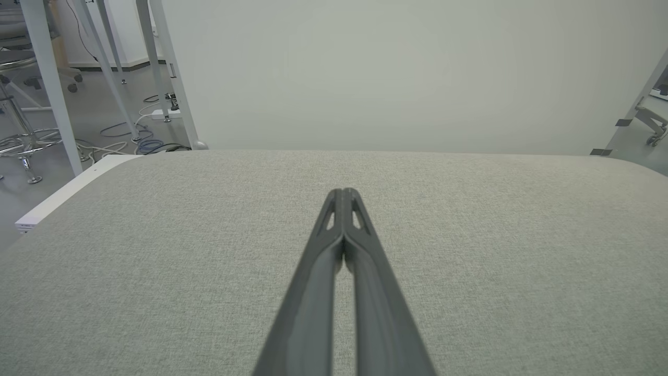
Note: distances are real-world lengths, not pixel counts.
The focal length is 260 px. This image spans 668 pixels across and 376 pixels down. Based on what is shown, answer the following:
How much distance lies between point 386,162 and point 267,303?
0.958 feet

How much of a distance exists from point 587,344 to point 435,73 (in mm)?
567

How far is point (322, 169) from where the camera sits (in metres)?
0.40

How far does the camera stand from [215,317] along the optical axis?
212mm

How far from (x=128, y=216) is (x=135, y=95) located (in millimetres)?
2063

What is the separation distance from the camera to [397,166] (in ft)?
1.38

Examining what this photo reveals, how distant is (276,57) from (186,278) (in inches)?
20.73

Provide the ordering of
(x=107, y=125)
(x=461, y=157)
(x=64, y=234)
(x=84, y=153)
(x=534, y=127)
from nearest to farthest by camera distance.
1. (x=64, y=234)
2. (x=461, y=157)
3. (x=534, y=127)
4. (x=84, y=153)
5. (x=107, y=125)

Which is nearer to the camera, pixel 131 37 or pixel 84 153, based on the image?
pixel 84 153

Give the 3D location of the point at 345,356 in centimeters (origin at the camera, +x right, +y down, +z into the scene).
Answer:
(0.9, 13.5, 19.1)

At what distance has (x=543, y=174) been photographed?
1.375 ft

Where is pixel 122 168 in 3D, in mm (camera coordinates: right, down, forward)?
(-357, -18, 422)

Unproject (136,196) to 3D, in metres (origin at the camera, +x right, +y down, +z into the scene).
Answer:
(-0.270, 0.024, 0.345)

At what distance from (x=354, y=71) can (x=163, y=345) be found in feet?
1.97

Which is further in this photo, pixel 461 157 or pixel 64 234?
pixel 461 157

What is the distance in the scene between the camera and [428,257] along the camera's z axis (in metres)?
0.26

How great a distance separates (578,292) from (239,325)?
1.030 feet

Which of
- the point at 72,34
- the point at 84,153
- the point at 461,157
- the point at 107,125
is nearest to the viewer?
the point at 461,157

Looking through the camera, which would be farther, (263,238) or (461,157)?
(461,157)

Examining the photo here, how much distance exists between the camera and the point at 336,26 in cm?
55.9

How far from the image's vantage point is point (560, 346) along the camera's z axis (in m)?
0.20

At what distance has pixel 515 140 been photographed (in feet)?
2.27

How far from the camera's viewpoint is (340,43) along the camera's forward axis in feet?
1.90
